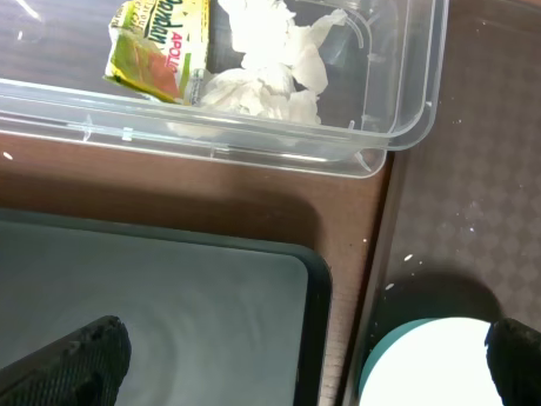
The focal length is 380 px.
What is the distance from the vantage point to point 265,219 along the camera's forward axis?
270 mm

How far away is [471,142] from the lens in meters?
0.276

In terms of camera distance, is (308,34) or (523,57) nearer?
(308,34)

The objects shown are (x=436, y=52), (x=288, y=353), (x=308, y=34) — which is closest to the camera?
(x=436, y=52)

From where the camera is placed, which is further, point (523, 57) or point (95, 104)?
point (523, 57)

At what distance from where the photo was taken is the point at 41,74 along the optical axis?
273 mm

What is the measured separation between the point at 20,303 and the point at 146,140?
5.24 inches

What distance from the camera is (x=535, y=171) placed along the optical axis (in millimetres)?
275

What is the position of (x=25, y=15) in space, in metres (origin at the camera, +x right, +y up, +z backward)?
(-0.166, 0.128, -0.276)

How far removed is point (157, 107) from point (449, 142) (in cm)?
21.0

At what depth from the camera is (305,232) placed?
27.0 cm

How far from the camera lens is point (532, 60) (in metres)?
0.281

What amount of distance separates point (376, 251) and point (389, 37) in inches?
6.01

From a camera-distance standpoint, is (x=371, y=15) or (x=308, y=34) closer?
(x=308, y=34)

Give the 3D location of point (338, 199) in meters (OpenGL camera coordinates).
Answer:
(0.049, 0.002, -0.272)

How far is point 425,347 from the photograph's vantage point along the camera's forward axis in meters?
0.246

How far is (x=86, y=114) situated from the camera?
23.8cm

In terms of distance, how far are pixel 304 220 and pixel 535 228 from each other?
0.179m

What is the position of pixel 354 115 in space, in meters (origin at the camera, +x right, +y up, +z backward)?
(0.062, 0.063, -0.274)

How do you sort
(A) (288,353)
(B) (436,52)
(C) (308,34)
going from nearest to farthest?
(B) (436,52) → (C) (308,34) → (A) (288,353)

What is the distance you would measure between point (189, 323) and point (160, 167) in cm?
10.8

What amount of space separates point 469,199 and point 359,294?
0.110 metres

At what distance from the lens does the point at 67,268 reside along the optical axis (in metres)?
0.265
